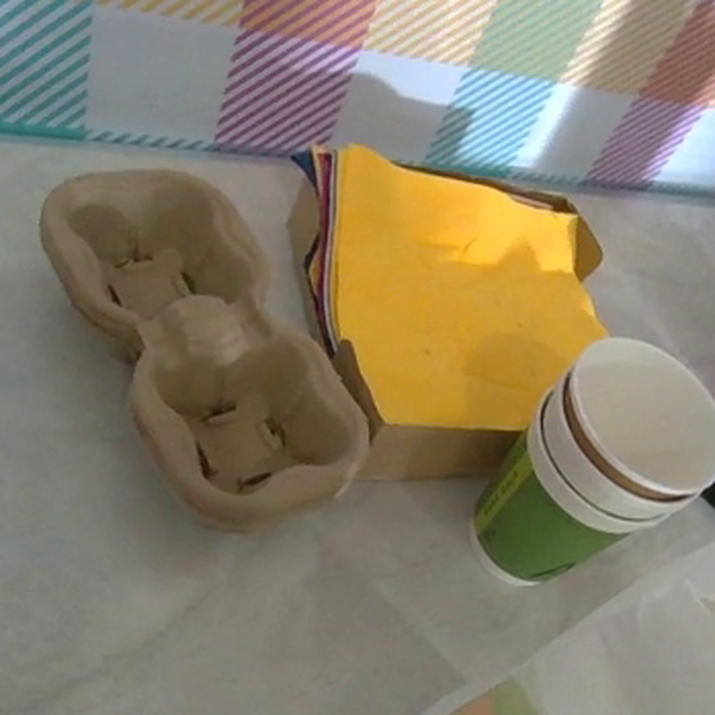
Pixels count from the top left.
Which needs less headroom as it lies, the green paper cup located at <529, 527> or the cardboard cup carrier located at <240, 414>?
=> The cardboard cup carrier.
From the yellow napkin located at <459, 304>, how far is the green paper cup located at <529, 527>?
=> 175 mm.
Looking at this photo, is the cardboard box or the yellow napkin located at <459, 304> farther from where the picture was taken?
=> The yellow napkin.
